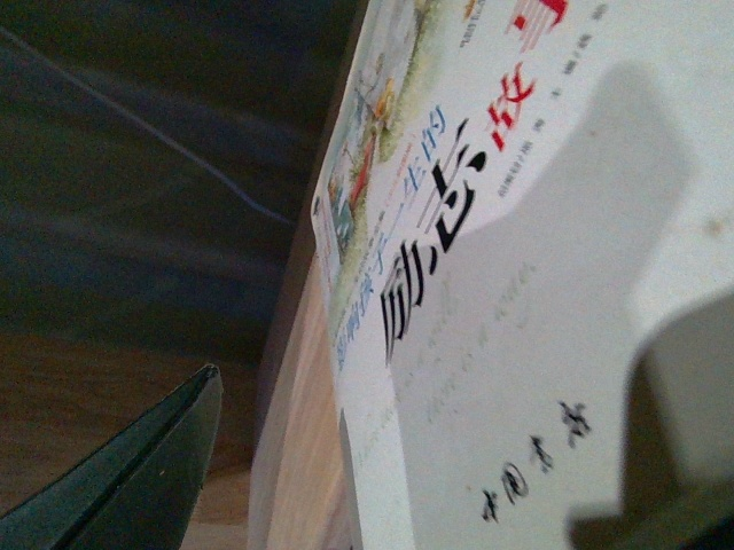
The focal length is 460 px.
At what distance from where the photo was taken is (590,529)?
2.68 inches

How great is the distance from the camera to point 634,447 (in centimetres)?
6.4

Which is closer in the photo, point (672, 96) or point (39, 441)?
point (672, 96)

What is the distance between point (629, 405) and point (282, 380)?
25.9 centimetres

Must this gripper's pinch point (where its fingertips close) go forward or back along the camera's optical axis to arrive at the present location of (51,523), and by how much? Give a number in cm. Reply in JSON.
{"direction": "back", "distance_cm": 4.2}

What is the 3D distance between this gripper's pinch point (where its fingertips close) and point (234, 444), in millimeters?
329

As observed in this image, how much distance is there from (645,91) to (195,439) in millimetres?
94

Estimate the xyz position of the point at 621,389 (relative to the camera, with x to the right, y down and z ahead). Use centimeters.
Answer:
(3.7, 1.6, 6.7)

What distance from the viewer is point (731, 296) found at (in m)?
0.054

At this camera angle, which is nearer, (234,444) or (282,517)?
(282,517)

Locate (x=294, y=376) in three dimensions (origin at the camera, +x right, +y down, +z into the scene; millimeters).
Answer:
(-43, 57, 269)

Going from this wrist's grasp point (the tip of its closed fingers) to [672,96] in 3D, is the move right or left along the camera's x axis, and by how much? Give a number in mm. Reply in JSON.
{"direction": "right", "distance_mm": 34}

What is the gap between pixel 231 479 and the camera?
35.3cm

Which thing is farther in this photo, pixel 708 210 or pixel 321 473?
pixel 321 473

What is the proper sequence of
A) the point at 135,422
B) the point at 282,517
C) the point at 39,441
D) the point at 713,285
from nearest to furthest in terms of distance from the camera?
the point at 713,285
the point at 135,422
the point at 282,517
the point at 39,441

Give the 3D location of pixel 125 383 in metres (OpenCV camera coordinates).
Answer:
(-0.218, 0.093, 0.410)

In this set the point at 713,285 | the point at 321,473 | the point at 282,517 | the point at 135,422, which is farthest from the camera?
the point at 282,517

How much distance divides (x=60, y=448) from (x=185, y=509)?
0.327m

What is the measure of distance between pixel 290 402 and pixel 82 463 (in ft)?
0.643

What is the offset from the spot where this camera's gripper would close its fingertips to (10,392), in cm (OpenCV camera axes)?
(-29.6, 6.8, 26.5)

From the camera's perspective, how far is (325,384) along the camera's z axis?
0.623 feet

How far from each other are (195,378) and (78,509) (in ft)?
0.110

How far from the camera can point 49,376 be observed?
39.1 cm

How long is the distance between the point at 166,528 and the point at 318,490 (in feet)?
0.345

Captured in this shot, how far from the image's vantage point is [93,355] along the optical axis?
43.0 cm

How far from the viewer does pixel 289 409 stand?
0.260 meters

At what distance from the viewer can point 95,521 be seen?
60 mm
